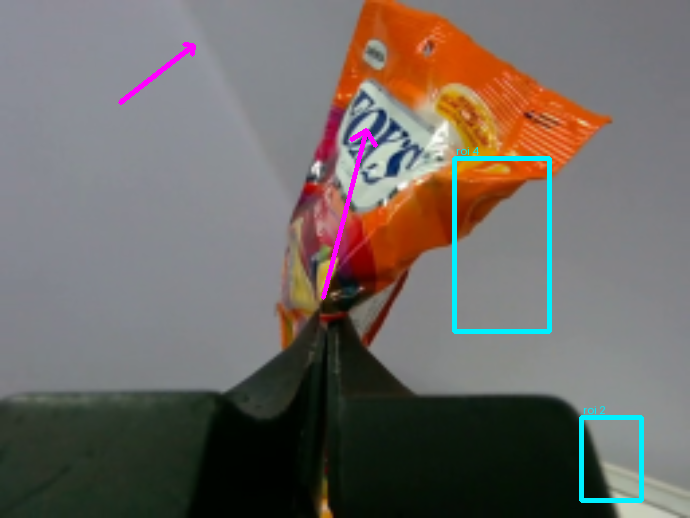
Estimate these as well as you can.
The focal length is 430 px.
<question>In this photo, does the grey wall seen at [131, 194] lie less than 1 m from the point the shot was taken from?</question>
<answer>yes</answer>
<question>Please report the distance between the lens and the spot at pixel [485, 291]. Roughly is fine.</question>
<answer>0.55 m from the camera.</answer>
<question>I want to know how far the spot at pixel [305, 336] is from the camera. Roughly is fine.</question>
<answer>Somewhere near 0.11 m.</answer>
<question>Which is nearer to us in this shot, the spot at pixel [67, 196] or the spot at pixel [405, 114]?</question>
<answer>The spot at pixel [405, 114].</answer>
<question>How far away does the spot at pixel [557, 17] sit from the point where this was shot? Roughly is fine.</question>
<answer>Around 0.33 m.</answer>
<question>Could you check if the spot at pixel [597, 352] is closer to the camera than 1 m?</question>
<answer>yes</answer>
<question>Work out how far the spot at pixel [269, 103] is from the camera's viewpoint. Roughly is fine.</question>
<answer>Maybe 0.57 m.</answer>
